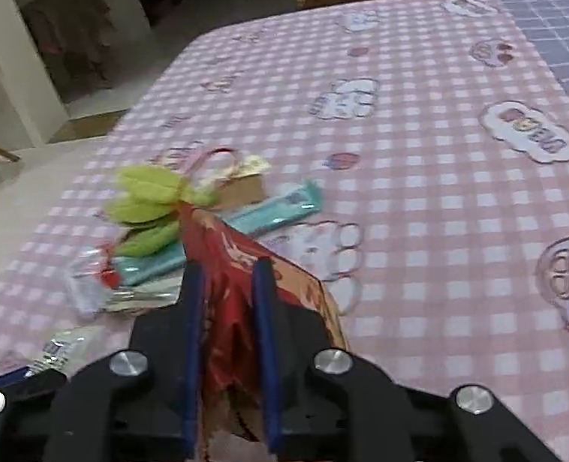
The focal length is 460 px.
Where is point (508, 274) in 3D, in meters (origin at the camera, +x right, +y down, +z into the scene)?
(0.130, 0.029, 0.247)

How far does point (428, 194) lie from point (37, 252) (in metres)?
0.319

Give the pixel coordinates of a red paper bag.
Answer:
[228, 315]

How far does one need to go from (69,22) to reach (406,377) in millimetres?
2863

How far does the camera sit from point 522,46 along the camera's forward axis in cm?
43.6

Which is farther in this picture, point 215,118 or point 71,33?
point 71,33

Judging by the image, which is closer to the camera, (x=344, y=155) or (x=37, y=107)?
(x=344, y=155)

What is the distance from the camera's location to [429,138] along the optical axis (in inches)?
14.10

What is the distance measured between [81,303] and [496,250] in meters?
0.274

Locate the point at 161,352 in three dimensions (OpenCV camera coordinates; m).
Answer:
(-0.023, 0.025, 0.087)

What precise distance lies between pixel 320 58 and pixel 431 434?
50.4 centimetres

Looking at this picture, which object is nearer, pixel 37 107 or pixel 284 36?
pixel 284 36

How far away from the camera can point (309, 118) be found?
42.4 centimetres

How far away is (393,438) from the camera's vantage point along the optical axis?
0.066 m

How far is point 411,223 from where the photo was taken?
0.297m

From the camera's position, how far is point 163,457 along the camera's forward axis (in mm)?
71

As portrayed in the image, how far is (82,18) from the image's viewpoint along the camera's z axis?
2454 mm

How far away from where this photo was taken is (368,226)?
304 millimetres
